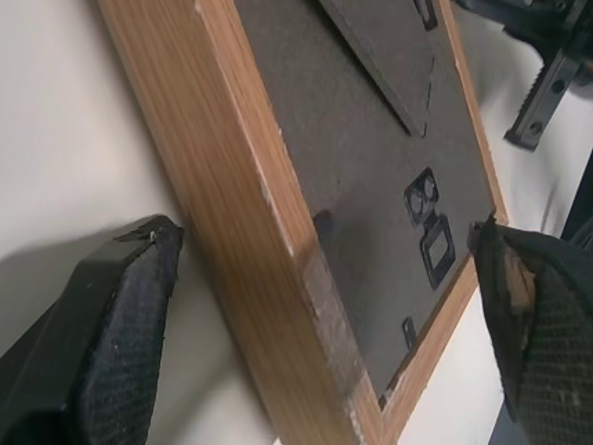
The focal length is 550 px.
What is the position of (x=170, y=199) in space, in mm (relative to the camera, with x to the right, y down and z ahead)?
(-25, -5, 108)

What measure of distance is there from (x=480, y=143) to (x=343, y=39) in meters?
0.10

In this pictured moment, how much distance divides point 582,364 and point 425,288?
77 mm

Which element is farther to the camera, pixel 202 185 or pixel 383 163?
pixel 383 163

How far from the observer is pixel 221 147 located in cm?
9.3

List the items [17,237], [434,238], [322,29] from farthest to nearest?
[434,238] → [322,29] → [17,237]

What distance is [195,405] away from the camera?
0.11 meters

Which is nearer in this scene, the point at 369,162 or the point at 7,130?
the point at 7,130

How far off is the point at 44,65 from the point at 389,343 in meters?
0.09

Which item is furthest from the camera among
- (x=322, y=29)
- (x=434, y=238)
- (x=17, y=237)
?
(x=434, y=238)

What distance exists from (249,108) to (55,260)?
0.04 metres

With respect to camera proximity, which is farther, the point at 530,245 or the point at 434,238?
the point at 434,238

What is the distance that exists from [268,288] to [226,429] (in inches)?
1.36

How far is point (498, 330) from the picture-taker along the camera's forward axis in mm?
92

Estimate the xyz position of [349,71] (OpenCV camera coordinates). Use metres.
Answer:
(0.012, -0.035, 0.124)

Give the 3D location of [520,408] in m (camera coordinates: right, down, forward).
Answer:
(0.035, 0.029, 0.088)

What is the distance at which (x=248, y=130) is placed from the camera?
3.55 inches

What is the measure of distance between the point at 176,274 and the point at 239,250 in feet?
0.04

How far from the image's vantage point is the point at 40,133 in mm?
89

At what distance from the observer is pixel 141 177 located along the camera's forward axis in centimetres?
10.4

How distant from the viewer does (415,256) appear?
0.470ft

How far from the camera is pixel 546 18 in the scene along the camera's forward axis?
8.47 inches

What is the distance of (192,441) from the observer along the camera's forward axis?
10.6 cm
